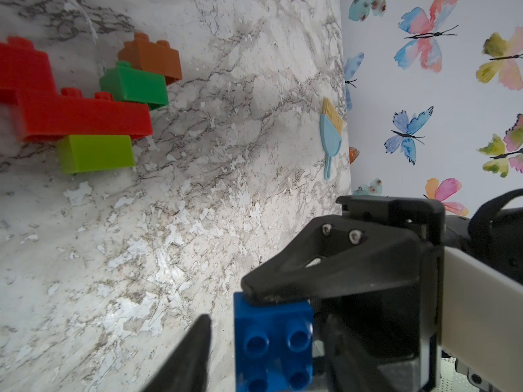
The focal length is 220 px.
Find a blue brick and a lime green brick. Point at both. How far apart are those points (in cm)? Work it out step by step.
Blue brick: pixel (273, 330), depth ~ 7.9 cm
Lime green brick: pixel (86, 152), depth ~ 12.7 cm
Difference in the image plane ~ 12.6 cm
Depth difference = 12.7 - 7.9 = 4.8 cm
Total distance = sqrt(difference in the image plane**2 + depth difference**2) = sqrt(12.6**2 + 4.8**2) = 13.5 cm
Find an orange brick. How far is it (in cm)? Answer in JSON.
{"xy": [152, 57], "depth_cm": 15.6}
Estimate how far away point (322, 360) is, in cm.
9.3
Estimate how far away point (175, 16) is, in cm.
20.3
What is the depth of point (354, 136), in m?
0.703
